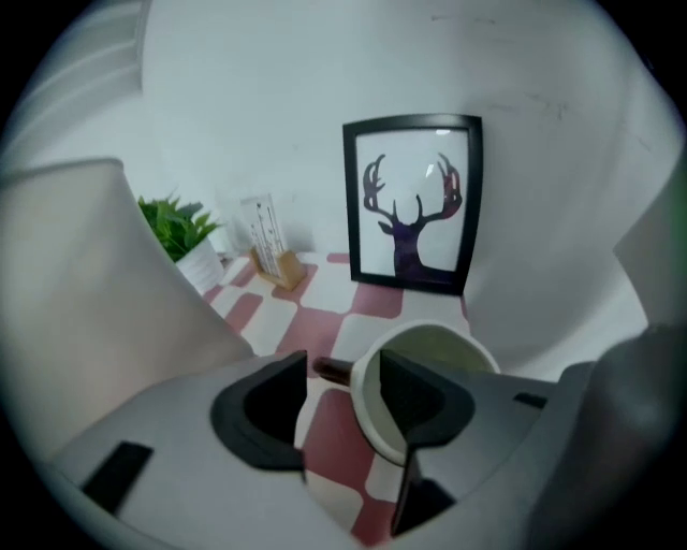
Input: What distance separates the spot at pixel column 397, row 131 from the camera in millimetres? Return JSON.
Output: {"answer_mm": 138}
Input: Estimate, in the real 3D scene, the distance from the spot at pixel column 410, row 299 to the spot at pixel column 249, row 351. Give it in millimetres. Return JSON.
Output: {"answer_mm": 212}
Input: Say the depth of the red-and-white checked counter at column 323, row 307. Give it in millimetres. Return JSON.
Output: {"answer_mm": 221}
